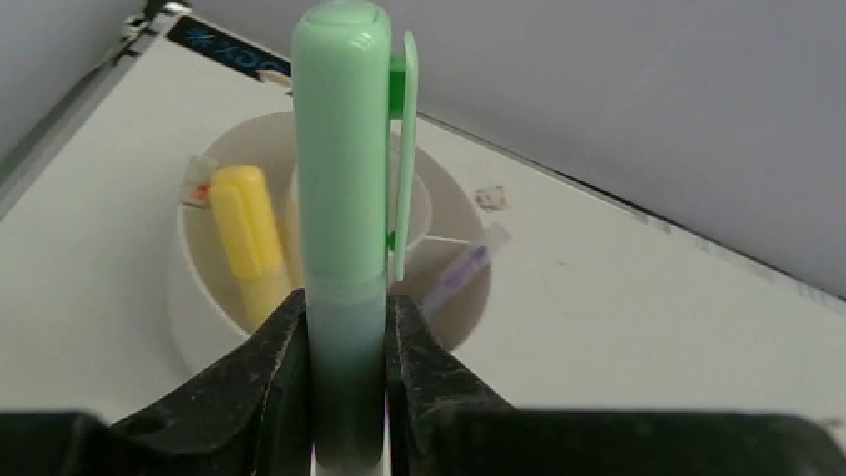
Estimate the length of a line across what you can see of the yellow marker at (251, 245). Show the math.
True size ≈ 2.2 cm
Endpoints: (225, 252), (278, 239)
Apparent size = √((278 - 225)² + (252 - 239)²) = 55 px
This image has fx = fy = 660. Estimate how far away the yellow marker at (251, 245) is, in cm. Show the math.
Distance = focal length × true size / apparent size = 660 × 2.2 / 55 = 26.4 cm
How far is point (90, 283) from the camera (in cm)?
33.8
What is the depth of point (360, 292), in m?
0.11
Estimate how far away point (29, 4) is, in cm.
36.8
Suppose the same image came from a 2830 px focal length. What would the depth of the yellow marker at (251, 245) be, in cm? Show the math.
Distance = focal length × true size / apparent size = 2830 × 2.2 / 55 = 113.2 cm
